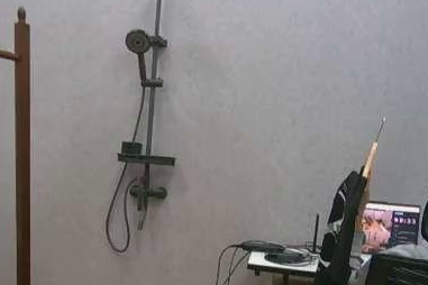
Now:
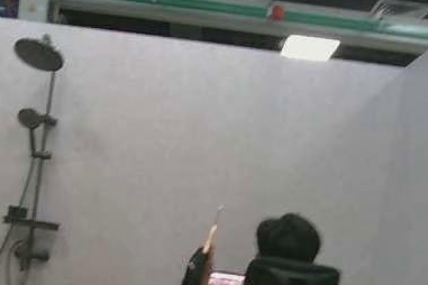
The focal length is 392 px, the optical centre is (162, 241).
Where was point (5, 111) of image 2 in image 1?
[112, 36]
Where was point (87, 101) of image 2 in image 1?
[198, 13]
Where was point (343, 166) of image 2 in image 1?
out of view
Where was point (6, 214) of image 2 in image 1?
[119, 152]
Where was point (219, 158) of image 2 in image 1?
[363, 63]
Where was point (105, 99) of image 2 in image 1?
[219, 7]
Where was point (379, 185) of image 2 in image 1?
out of view
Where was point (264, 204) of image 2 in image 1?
[420, 116]
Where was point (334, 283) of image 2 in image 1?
out of view
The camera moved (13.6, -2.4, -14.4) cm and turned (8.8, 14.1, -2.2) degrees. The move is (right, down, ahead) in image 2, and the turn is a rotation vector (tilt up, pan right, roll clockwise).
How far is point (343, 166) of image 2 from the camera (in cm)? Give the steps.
In image 1: out of view, so can't triangulate
Estimated depth ≈ 205.6 cm
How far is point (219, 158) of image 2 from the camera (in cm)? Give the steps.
In image 1: (363, 63)
Lens distortion: small
Corrected for the turn = (363, 63) rotated by (-8.8, -14.1, 2.2) degrees = (251, 148)
Shift in x = 251 - 219 = 32 px
Pixels from centre = 251 - 162 = 89 px
Depth = (focal length · move right - pixels from centre · move ahead) / shift = (392 · 13.6 - 89 · (-14.4)) / 32 = (5331.2 - (-1281.6)) / 32 = 6612.8 / 32 = 206.7 cm
